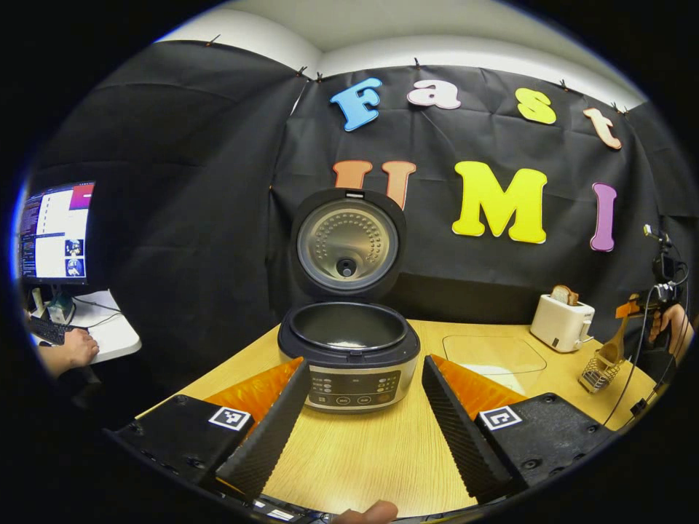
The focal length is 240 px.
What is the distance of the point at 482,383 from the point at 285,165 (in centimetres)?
99.0

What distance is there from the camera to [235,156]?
751mm

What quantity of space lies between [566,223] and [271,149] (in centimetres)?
116.7

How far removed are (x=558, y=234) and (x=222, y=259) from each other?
1.191 metres

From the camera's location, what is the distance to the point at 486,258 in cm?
64.3

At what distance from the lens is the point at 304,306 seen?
401 mm

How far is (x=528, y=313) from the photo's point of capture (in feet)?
2.051

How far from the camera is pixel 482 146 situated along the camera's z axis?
58.9cm

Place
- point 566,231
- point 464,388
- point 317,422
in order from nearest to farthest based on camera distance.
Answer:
1. point 464,388
2. point 317,422
3. point 566,231

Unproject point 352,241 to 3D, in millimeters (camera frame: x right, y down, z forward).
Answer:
(6, -44, 433)

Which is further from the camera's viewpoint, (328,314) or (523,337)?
(523,337)

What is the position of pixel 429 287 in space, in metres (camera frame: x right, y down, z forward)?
(0.260, 0.097, 0.721)

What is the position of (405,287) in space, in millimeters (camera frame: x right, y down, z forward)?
(184, 98, 746)

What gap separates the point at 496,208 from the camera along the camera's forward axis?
599mm

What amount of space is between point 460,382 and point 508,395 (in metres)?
0.029

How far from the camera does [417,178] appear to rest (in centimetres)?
70.8

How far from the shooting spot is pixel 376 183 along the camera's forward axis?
76.5 centimetres

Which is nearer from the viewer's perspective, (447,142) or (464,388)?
(464,388)

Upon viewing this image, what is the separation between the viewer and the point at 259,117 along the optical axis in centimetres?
75.9

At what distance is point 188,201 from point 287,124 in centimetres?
57.8

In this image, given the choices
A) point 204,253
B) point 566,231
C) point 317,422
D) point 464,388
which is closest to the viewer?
point 464,388

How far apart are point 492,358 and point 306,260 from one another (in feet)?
1.623

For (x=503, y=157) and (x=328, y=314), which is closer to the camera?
(x=328, y=314)
